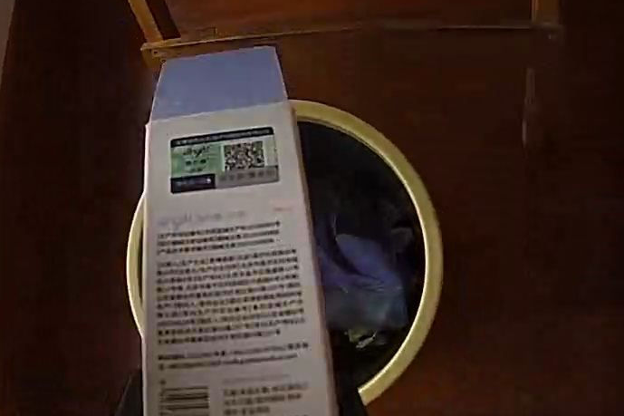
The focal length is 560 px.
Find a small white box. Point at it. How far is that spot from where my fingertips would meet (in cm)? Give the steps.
Where the fingertips would meet: pixel (245, 394), depth ≈ 12.9 cm
Small white box: pixel (236, 344), depth ≈ 10.3 cm
Forward = object depth − fingertip depth = 10.3 − 12.9 = -2.6 cm
Right of the fingertips ≈ -0.2 cm
Down from the fingertips ≈ -1.7 cm
Straight-line distance = √(forward² + right² + down²) = √((-2.6)² + (-0.2)² + (-1.7)²) = 3.1 cm
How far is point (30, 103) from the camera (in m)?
0.79
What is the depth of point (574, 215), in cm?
52.9
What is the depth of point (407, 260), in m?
0.47
